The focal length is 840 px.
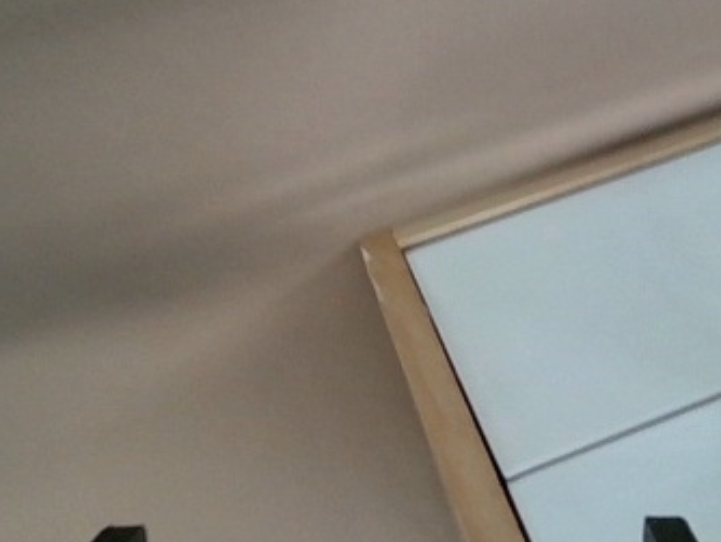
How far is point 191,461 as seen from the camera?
333 millimetres

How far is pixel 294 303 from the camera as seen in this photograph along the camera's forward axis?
30.1cm

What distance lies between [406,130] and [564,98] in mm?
56

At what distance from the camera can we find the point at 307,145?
10.54 inches

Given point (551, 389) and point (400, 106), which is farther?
point (400, 106)

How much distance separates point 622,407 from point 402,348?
0.067 meters

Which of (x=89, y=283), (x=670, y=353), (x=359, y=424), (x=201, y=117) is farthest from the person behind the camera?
(x=359, y=424)

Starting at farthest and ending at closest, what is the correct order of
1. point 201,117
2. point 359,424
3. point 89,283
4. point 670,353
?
point 359,424, point 89,283, point 201,117, point 670,353

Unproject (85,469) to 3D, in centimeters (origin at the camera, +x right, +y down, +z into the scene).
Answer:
(-10.0, 7.2, 32.4)

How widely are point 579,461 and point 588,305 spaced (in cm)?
5.4

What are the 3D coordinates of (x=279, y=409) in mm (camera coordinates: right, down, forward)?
(-30, 52, 328)

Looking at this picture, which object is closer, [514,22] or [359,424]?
[514,22]

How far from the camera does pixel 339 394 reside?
33.0 centimetres

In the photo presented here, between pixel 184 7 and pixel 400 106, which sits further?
pixel 400 106

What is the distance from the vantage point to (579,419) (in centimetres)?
20.9

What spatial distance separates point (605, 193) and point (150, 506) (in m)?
0.212

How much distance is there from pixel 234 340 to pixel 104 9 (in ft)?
0.401

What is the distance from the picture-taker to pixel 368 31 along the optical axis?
9.84 inches

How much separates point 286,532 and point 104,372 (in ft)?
0.380

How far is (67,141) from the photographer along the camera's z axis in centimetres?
25.2

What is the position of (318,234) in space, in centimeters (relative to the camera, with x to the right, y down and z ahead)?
(-1.4, -1.3, 28.7)

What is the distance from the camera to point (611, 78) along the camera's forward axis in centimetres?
27.5

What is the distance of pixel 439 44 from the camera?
0.256 meters
